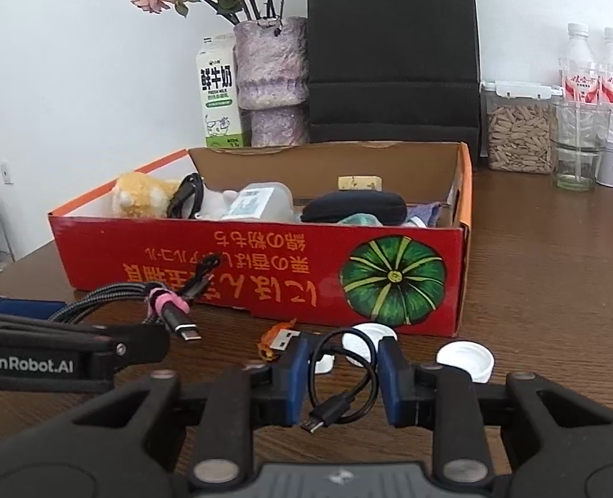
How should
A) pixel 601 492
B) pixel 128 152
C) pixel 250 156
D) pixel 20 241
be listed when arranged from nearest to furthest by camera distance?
pixel 601 492
pixel 250 156
pixel 128 152
pixel 20 241

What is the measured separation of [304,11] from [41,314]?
67.3cm

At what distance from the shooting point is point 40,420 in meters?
0.202

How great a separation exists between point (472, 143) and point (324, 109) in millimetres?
230

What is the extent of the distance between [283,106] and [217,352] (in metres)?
0.504

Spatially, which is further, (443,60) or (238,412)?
(443,60)

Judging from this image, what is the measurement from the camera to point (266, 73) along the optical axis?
0.635 metres

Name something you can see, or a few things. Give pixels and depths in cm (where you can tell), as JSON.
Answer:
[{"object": "red box", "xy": [257, 274], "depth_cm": 26.3}, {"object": "thin black cable", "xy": [342, 382]}, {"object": "dark case", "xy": [354, 205], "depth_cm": 28.1}]

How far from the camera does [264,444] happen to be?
0.608 ft

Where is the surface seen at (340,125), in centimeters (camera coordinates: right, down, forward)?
(5.0, -18.9, 62.8)

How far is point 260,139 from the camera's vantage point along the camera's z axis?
0.711 meters

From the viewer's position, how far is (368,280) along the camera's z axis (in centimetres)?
23.9

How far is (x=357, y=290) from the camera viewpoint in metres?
0.245

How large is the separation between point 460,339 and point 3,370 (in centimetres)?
23.2

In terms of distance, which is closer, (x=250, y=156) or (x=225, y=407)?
(x=225, y=407)

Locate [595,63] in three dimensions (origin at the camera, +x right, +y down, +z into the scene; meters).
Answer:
(0.428, -0.282, 0.482)

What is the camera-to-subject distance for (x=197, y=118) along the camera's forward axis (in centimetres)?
87.7

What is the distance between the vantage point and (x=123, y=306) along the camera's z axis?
0.316 meters
